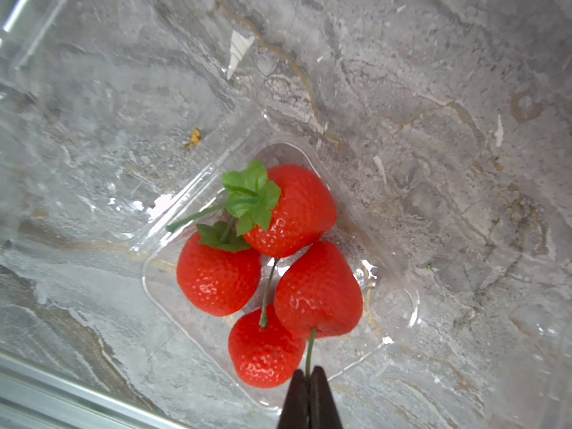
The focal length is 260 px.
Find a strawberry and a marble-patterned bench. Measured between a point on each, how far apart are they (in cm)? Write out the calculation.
Strawberry: at (318, 289), depth ≈ 10.8 cm
Marble-patterned bench: at (520, 163), depth ≈ 12.7 cm
Offset across the image ≈ 11.1 cm
Depth offset = 12.7 − 10.8 = 1.9 cm
Distance = √(offset across the image² + depth offset²) = √(11.1² + 1.9²) = 11.3 cm
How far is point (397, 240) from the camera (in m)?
0.14
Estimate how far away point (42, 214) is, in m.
0.15
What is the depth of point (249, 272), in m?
0.12
